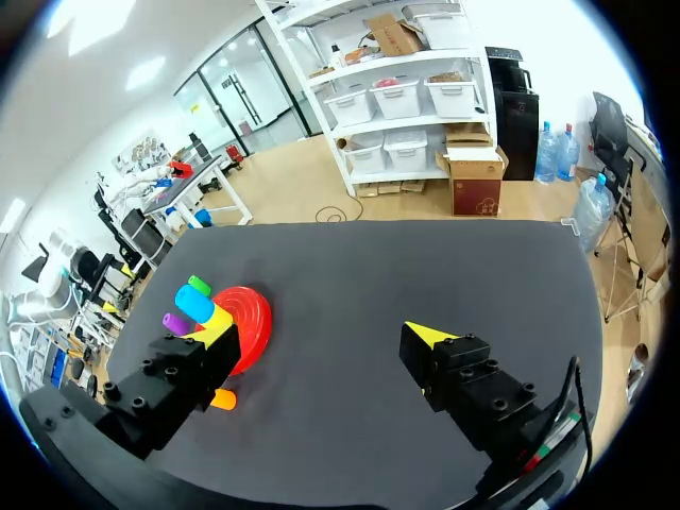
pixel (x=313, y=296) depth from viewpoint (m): 0.358
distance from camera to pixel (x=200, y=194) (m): 3.107
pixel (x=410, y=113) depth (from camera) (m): 1.176
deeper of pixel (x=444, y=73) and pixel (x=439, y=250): pixel (x=444, y=73)
